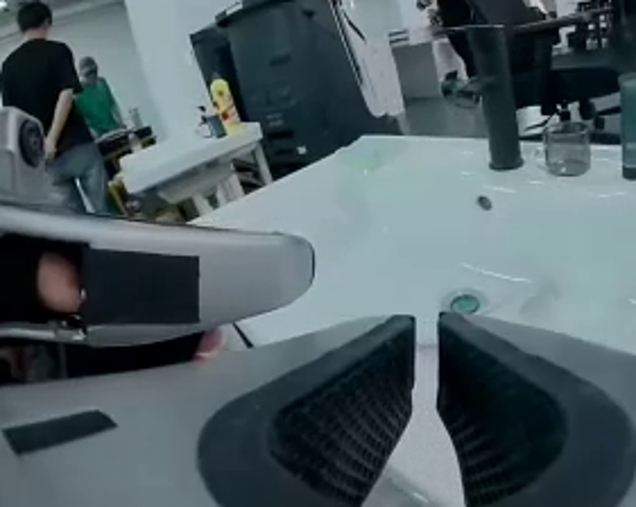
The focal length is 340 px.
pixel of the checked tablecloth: Can't see any checked tablecloth.
